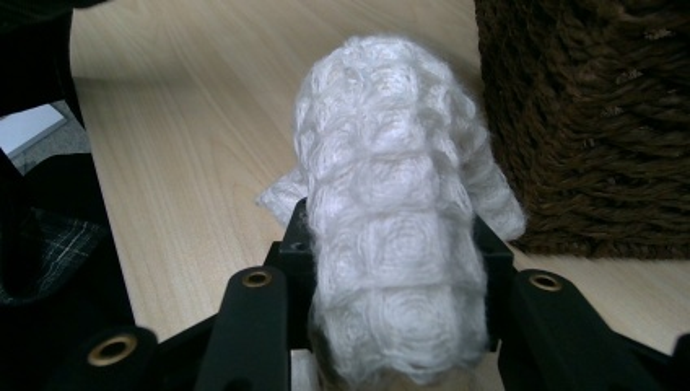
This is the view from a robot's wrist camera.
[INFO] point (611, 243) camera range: 14.2cm
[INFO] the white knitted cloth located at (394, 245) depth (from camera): 6.7cm
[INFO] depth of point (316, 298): 7.4cm
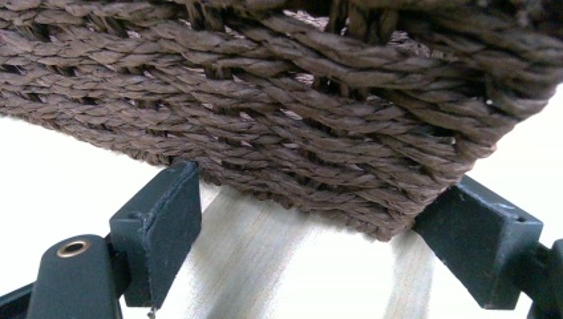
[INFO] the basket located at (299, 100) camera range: 5.9cm
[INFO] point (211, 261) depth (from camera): 9.3cm
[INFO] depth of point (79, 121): 9.9cm
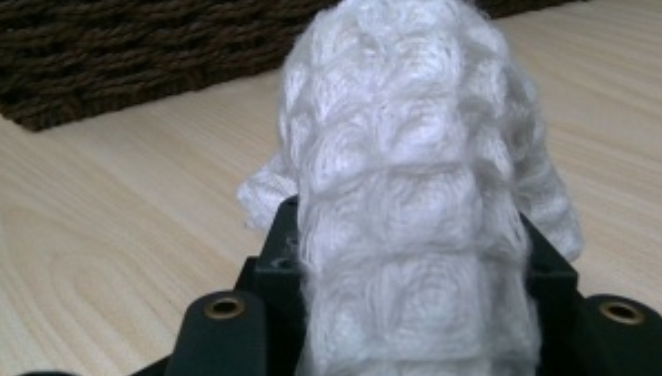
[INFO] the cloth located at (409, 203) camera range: 6.5cm
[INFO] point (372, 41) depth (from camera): 7.8cm
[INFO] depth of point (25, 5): 18.0cm
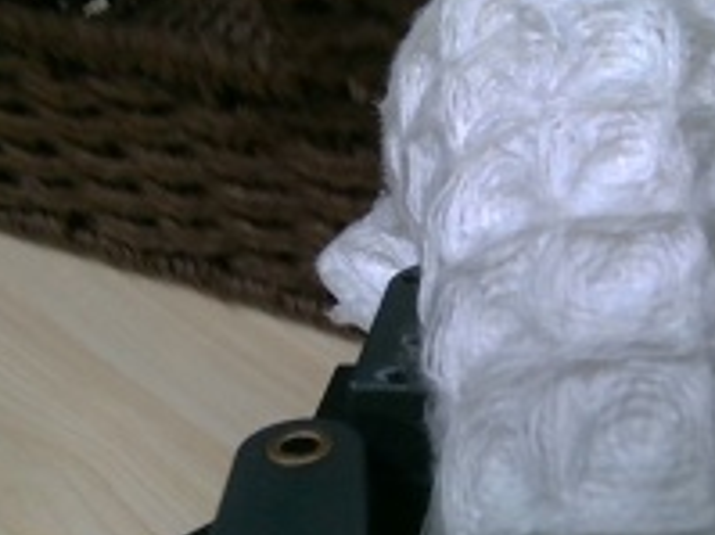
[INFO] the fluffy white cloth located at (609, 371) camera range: 6.0cm
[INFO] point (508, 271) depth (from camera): 6.8cm
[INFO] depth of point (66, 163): 20.4cm
